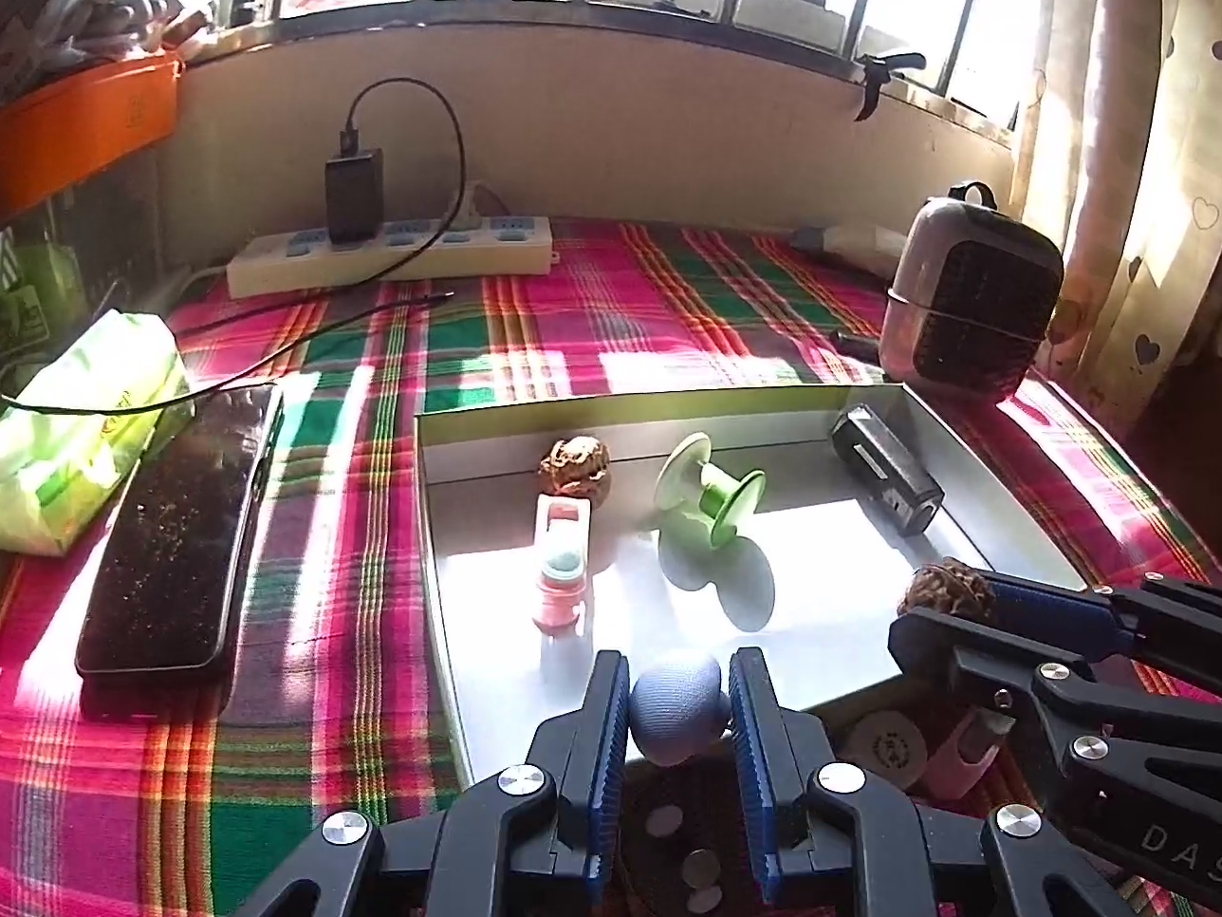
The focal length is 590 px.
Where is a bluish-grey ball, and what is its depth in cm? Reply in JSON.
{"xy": [678, 714], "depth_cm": 10.9}
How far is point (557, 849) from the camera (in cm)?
7.0
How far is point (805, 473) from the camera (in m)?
0.28
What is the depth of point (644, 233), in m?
0.51
